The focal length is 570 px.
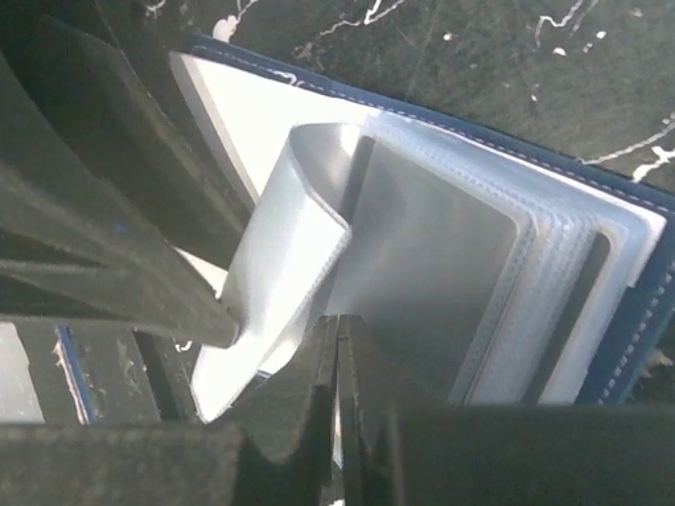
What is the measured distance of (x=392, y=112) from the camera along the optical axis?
6.14 inches

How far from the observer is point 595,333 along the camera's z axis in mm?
121

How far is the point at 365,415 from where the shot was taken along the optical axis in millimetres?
81

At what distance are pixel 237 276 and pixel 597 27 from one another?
0.356ft

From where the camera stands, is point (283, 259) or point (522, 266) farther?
point (283, 259)

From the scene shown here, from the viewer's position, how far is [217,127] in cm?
17.4

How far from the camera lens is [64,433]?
0.033 meters

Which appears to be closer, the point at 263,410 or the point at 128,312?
the point at 263,410

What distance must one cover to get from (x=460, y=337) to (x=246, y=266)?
0.207ft

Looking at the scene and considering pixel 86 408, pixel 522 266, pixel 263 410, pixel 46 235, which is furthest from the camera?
pixel 86 408

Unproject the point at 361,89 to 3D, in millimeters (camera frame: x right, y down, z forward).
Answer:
(7, -47, 164)

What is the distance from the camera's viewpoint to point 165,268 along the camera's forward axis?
140mm

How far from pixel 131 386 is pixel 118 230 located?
0.571 feet

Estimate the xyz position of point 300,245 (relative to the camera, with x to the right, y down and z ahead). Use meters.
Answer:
(-0.009, -0.002, 0.140)

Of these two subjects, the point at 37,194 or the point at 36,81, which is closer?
the point at 37,194

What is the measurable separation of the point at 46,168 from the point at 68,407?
0.802ft

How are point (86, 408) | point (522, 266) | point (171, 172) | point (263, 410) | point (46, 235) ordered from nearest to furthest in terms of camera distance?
point (263, 410) < point (522, 266) < point (46, 235) < point (171, 172) < point (86, 408)

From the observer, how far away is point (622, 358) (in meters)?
0.125

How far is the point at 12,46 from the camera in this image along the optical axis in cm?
13.3

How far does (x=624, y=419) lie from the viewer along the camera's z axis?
3.3 cm

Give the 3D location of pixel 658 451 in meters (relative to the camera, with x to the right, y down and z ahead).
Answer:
(0.018, 0.011, 0.032)

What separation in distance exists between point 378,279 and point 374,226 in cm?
1.3

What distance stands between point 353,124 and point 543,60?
0.156 feet
